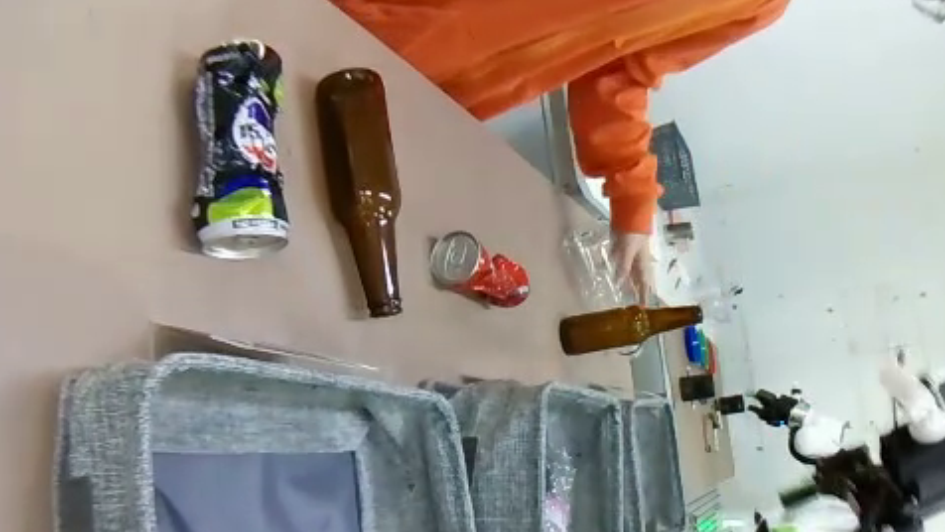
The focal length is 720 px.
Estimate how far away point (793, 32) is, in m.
2.411
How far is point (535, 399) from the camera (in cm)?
57.4
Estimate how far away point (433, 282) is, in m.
0.674
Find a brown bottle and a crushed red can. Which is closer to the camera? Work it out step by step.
Brown bottle: at (352, 104), depth ~ 51.0 cm
Crushed red can: at (461, 266), depth ~ 66.5 cm
Comparison: 51.0 < 66.5
Answer: brown bottle
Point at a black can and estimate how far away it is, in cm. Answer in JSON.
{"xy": [241, 213], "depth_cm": 38.8}
